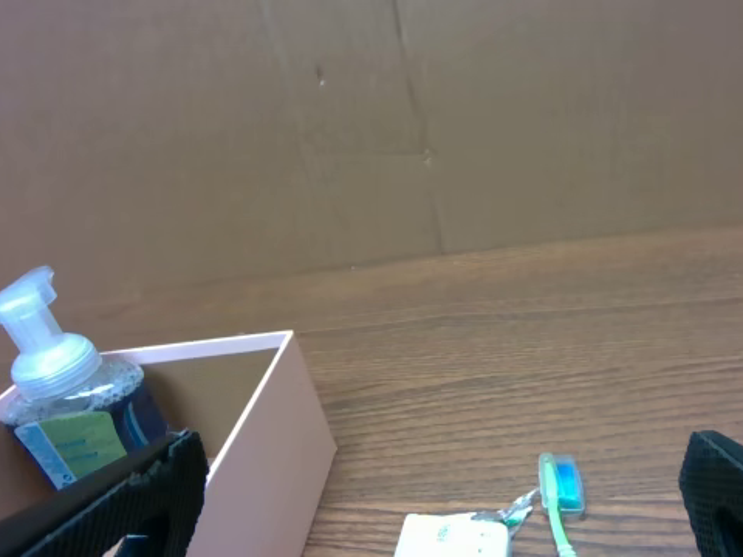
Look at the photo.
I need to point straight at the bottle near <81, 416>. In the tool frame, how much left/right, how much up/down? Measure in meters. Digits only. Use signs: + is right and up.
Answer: (-0.214, -0.129)
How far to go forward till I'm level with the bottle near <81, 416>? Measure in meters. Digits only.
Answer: 0.163
